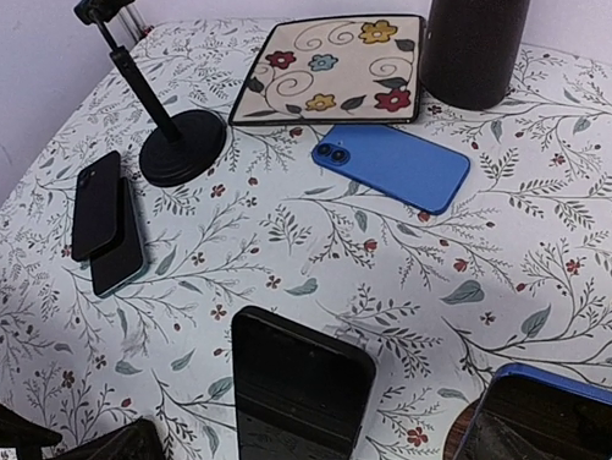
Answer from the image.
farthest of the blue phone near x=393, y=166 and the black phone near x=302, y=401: the blue phone
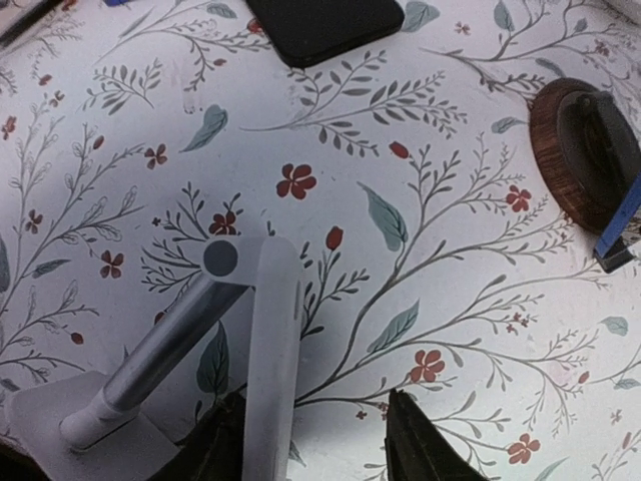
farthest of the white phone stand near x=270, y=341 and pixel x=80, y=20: pixel x=80, y=20
